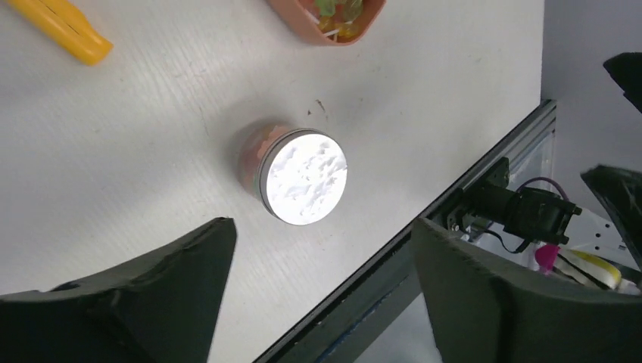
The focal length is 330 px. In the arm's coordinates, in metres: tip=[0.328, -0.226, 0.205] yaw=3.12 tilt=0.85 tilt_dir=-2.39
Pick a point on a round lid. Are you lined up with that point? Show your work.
Round lid: at (306, 173)
Where the gripper would land if it went straight down: (193, 154)
Error right in the picture ≈ 0.070 m
Error up in the picture ≈ -0.013 m
Picture right, in the arm's axes = (cos(yaw), sin(yaw)) = (cos(3.12), sin(3.12)) = (-1.000, 0.022)
Picture up, in the arm's axes = (-sin(yaw), cos(yaw)) = (-0.022, -1.000)
Move = error right × picture right + error up × picture up = 0.070 × (-1.000, 0.022) + (-0.013) × (-0.022, -1.000) = (-0.070, 0.015) m
Goal = tip + move = (0.328, -0.226) + (-0.070, 0.015) = (0.258, -0.211) m
Distance to move = √((-0.070)² + 0.015²) = 0.072 m
Lined up (within 0.02 m)? 0.072 ≥ 0.02, so no
